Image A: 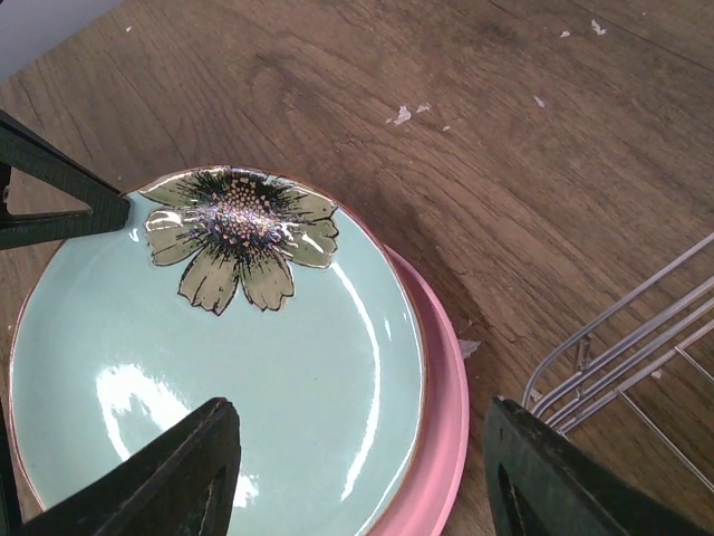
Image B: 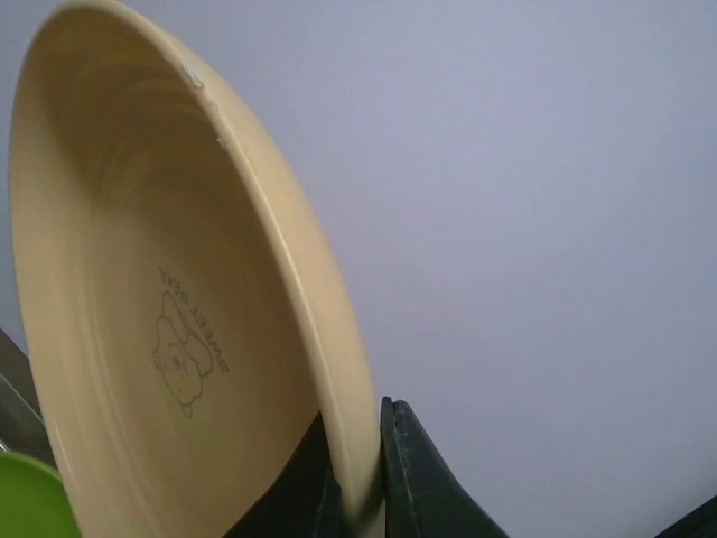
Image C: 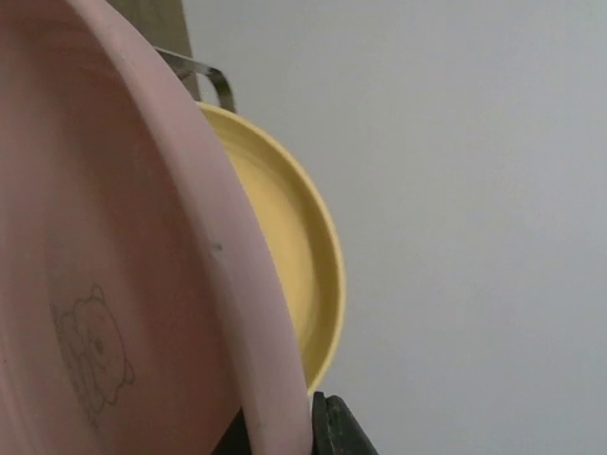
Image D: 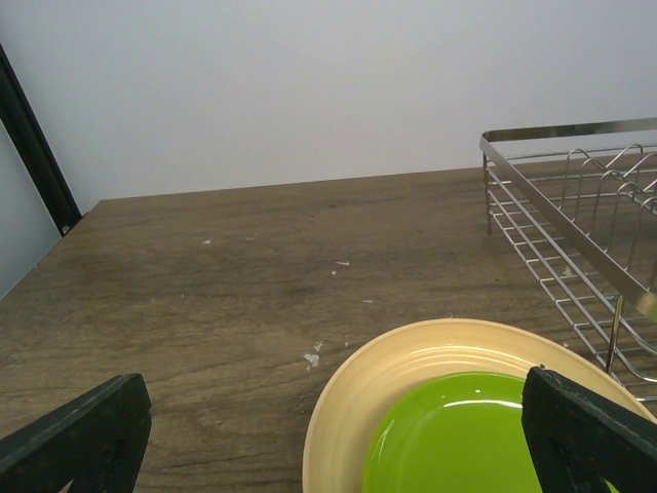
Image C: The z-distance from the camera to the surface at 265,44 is 0.516 m.
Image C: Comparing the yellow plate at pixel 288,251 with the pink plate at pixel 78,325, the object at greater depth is the yellow plate.
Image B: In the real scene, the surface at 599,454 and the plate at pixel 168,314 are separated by 0.489 m, point to point.
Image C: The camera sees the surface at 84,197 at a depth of 0.143 m.
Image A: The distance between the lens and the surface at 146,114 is 0.367 m.
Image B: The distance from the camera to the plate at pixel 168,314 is 0.162 m.
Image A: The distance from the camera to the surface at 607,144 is 0.250 m.
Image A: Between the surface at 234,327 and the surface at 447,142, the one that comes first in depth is the surface at 234,327.
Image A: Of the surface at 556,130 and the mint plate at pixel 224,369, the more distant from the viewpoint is the surface at 556,130.
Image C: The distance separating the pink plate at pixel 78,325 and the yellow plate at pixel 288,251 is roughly 0.136 m.
